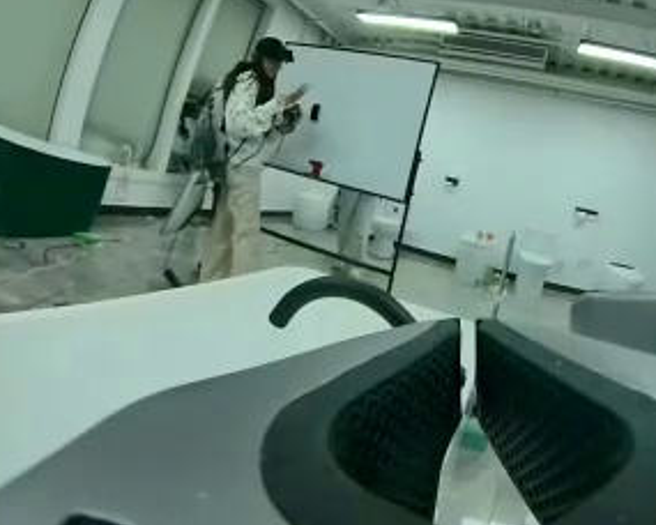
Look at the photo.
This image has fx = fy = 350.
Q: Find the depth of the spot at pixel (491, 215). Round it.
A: Roughly 4.6 meters.
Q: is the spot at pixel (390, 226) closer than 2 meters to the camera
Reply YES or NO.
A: NO.
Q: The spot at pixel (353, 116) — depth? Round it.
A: Roughly 2.5 meters.
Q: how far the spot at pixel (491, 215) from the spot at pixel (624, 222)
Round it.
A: Roughly 2.0 meters.
